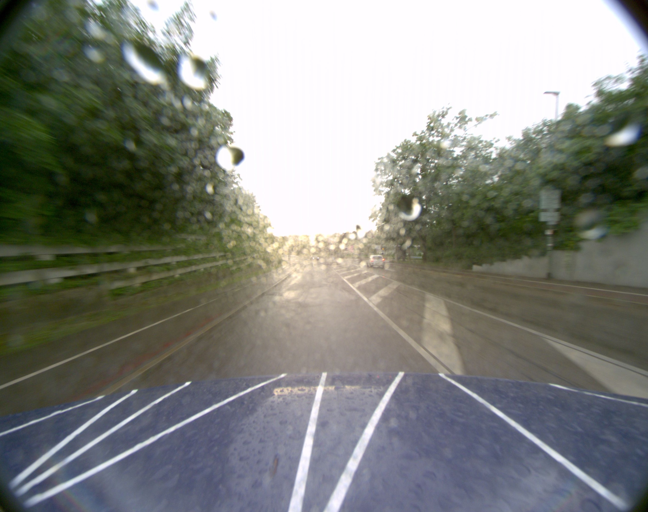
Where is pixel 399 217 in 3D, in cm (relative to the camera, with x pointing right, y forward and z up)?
(911, 2787, 497)

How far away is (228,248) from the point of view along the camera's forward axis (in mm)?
17482

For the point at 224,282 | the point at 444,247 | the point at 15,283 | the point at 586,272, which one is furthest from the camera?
the point at 444,247

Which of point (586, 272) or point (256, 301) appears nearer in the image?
point (256, 301)

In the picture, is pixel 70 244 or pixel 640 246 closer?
pixel 70 244

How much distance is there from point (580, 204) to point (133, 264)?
19.3m

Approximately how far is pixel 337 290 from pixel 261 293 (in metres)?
3.63

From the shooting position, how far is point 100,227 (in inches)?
331

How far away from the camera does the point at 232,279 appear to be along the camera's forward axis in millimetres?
16199

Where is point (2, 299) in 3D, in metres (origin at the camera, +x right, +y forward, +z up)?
(-6.73, 4.74, -0.84)

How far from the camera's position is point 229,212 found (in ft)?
65.7

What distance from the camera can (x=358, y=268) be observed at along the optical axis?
2794 cm

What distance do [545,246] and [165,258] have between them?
1755 centimetres

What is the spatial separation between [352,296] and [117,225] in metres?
9.70

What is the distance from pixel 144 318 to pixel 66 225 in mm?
3463

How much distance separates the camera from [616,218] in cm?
824

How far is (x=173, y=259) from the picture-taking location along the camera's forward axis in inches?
412

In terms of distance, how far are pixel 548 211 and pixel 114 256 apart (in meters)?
17.4

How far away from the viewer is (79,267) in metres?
6.32

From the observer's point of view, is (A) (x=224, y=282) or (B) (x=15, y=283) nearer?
(B) (x=15, y=283)

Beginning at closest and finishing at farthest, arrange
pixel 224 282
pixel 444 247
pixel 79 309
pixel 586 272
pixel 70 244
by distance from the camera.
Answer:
pixel 79 309
pixel 70 244
pixel 586 272
pixel 224 282
pixel 444 247

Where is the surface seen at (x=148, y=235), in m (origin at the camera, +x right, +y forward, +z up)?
(-7.87, 10.15, 1.04)

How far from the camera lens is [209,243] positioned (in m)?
14.3
